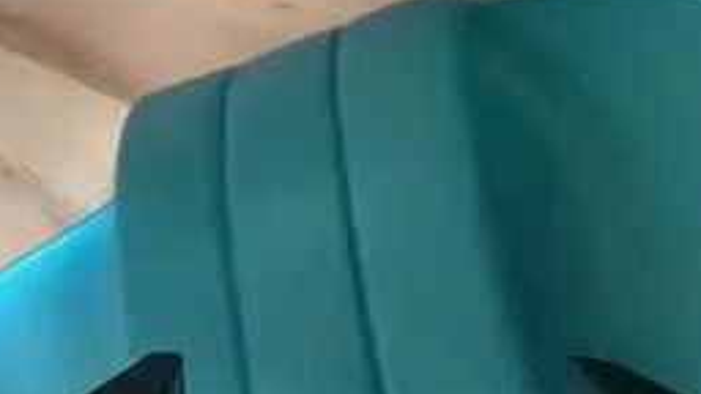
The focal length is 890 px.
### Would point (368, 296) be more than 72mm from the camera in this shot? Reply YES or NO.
YES

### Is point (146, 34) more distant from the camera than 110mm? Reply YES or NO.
YES

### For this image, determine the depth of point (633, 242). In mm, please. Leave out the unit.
135

